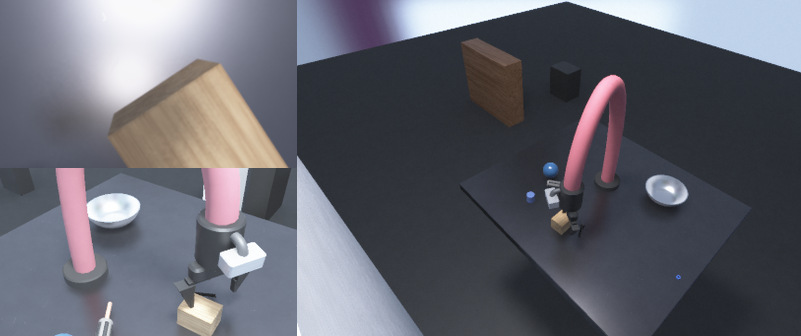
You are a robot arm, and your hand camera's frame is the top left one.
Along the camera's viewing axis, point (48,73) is 14.7 centimeters out.
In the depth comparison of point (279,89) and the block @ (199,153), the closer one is the block @ (199,153).
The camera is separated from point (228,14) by 14.8 centimeters.
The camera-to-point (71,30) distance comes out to 14.5 centimeters.
